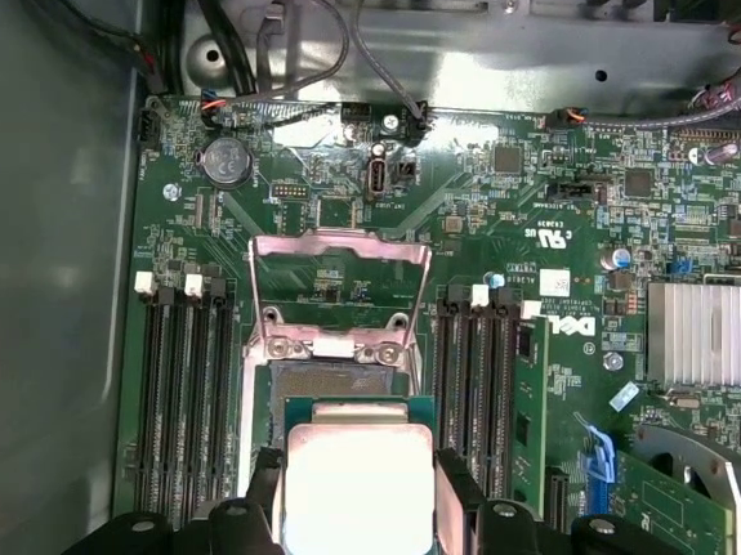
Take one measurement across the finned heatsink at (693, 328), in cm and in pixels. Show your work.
True span ≈ 4.0 cm
Endpoints: (693, 285), (693, 384)
Span in the image = 384 − 285 = 99 px
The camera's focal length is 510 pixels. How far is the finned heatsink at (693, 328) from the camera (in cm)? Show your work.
Distance from the camera = focal length × true span ÷ span in the image = 510 × 4.0 ÷ 99 = 20.6 cm
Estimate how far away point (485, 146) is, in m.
0.225
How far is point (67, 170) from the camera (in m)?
0.172
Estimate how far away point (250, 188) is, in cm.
22.4
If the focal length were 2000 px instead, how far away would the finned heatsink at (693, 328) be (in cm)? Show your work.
Distance from the camera = focal length × true span ÷ span in the image = 2000 × 4.0 ÷ 99 = 80.8 cm
